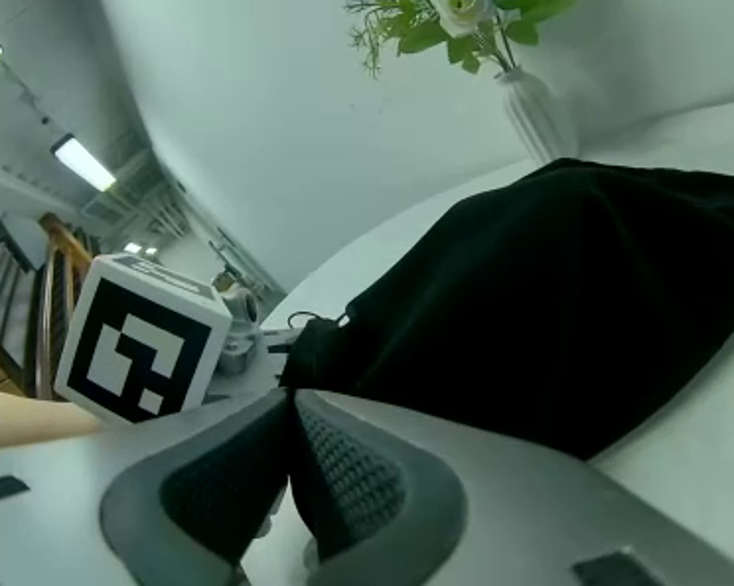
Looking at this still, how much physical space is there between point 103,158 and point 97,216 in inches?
41.38

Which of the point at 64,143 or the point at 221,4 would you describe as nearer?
the point at 221,4

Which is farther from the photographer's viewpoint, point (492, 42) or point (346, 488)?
point (492, 42)

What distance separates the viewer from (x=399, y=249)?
18.83 inches

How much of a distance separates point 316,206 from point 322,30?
62.3 cm

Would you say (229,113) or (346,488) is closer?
(346,488)

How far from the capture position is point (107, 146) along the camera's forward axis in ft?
6.555

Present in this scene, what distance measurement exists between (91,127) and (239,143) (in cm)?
215.9

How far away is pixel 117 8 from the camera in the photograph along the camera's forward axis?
23.66 inches

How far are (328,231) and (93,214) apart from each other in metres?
3.596

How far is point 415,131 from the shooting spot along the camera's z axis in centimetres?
47.6

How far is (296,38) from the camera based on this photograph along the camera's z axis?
0.428 m

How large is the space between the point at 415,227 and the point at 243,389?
0.419 m

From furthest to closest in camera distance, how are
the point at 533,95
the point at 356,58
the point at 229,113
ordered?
the point at 229,113 → the point at 356,58 → the point at 533,95

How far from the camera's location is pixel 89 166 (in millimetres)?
1628

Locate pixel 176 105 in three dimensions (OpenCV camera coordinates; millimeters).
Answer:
(-898, -910, 1068)

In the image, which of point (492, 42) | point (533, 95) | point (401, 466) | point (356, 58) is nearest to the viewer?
point (401, 466)

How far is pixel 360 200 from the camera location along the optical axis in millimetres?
779

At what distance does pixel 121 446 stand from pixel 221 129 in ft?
4.083

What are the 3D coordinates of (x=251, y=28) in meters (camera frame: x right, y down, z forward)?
(-0.220, -0.567, 0.454)

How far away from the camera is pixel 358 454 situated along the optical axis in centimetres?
8.2

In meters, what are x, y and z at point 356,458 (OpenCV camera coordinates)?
(-0.001, 0.047, 0.082)

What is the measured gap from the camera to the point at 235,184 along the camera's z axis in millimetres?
1405
